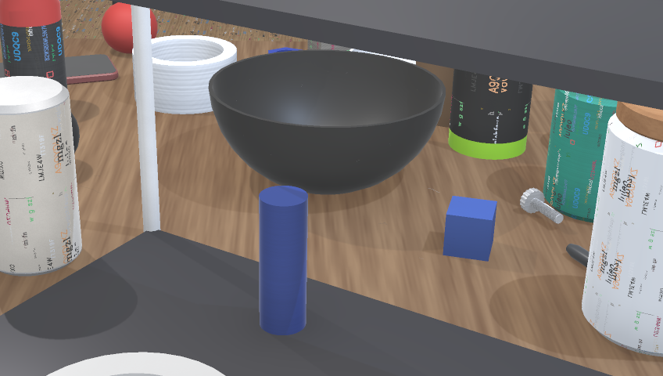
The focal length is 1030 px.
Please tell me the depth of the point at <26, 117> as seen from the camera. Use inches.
I'd estimate 25.6 inches.
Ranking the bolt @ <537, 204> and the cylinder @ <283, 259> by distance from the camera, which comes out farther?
the bolt
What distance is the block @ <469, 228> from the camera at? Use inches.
Roughly 28.6 inches from the viewpoint.
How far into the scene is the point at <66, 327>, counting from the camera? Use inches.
24.8 inches from the camera.
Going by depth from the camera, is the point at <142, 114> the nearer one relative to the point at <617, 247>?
No.
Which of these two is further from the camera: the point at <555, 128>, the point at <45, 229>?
That would be the point at <555, 128>.
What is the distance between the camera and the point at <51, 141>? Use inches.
It's roughly 26.2 inches from the lens.
